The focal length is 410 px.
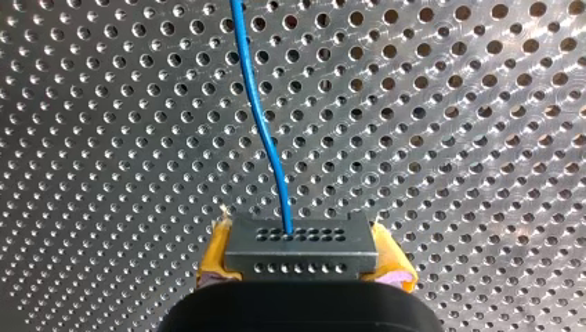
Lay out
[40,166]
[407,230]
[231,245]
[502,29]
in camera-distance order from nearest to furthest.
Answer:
[231,245] → [502,29] → [407,230] → [40,166]

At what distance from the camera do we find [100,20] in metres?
0.274

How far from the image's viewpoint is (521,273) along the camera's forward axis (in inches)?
12.73

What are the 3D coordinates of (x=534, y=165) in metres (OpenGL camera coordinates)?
(0.160, 0.008, -0.279)

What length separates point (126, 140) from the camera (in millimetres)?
317

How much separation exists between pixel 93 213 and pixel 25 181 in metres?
0.061

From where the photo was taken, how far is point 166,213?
0.347m

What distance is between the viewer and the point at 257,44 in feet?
0.874

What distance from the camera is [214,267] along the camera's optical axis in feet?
0.416

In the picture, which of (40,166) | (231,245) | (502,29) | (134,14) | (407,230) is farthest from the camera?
(40,166)

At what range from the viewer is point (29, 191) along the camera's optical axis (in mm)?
358

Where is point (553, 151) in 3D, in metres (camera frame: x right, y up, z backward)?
(0.168, 0.017, -0.272)

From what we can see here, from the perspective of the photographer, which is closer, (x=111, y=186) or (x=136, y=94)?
(x=136, y=94)

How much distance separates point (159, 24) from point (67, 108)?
104 millimetres

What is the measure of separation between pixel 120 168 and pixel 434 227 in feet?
0.814

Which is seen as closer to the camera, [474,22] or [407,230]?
[474,22]

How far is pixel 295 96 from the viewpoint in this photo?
28.0 cm

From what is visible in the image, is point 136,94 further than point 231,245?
Yes

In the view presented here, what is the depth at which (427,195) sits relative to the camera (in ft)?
0.991

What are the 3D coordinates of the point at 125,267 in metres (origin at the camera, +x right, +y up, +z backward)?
(-0.157, -0.083, -0.386)

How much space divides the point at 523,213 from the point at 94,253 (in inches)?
14.15

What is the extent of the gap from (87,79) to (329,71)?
0.572 feet
